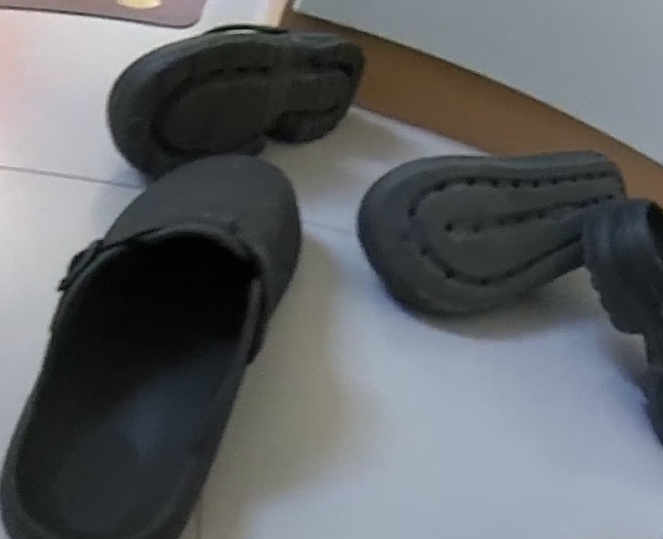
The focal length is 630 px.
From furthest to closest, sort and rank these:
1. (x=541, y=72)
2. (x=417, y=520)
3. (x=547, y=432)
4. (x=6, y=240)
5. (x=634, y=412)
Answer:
1. (x=541, y=72)
2. (x=634, y=412)
3. (x=547, y=432)
4. (x=6, y=240)
5. (x=417, y=520)

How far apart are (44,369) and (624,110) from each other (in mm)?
646

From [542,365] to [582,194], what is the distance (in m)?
0.155

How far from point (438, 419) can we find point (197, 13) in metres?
0.591

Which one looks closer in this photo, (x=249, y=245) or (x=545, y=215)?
(x=249, y=245)

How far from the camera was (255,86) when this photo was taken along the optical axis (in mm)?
471

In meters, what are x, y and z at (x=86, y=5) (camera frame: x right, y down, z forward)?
(-0.283, -0.337, 0.672)

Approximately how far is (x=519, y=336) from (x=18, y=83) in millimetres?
498

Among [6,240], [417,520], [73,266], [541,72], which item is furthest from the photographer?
[541,72]

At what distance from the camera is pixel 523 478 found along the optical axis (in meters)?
0.387

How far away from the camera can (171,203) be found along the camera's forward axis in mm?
350

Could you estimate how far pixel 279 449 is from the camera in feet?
1.112

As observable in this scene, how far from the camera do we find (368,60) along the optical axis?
0.622 m

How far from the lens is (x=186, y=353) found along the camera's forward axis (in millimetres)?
319

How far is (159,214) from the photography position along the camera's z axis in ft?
1.101

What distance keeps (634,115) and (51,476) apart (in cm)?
68.0

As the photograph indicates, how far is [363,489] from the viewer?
33.8cm

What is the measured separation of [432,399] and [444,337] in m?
0.062

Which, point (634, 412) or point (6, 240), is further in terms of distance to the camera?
point (634, 412)

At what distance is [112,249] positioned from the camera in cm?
29.1

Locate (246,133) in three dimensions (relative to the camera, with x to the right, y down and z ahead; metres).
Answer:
(-0.065, -0.110, 0.487)

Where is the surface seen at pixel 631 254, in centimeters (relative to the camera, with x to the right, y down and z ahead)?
(23.1, -2.2, 44.7)

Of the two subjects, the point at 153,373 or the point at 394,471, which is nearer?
the point at 153,373
